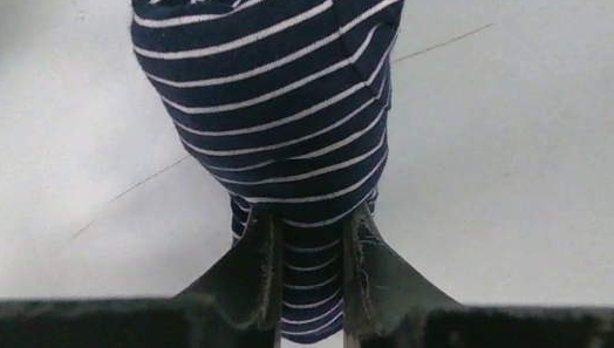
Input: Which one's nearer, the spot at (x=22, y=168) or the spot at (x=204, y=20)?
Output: Checking the spot at (x=22, y=168) against the spot at (x=204, y=20), the one with less depth is the spot at (x=204, y=20).
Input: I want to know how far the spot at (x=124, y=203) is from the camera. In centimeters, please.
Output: Relative to the camera, the spot at (x=124, y=203) sits at a depth of 22.4 cm.
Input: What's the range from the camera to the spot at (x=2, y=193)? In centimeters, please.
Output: From where the picture was taken, the spot at (x=2, y=193) is about 26.8 cm away.
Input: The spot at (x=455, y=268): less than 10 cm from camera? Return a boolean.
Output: false
